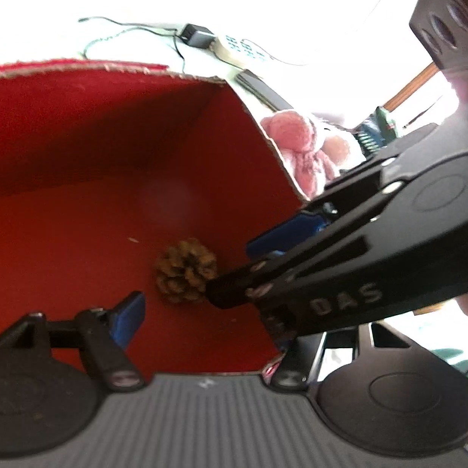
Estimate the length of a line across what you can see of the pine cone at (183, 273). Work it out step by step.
Real size ≈ 5.0 cm
Opposite edges: (165, 295), (206, 247)
Size in the image = sqrt((206 - 165)^2 + (295 - 247)^2) = 63 px
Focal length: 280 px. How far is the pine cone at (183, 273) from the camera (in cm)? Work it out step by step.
Distance = focal length * real size / size in the image = 280 * 5.0 / 63 = 22.2 cm
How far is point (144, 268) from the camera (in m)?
0.223
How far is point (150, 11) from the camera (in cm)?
42.9
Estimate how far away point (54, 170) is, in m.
0.191
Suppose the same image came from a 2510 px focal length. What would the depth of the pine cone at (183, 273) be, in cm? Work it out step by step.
Distance = focal length * real size / size in the image = 2510 * 5.0 / 63 = 199.2 cm
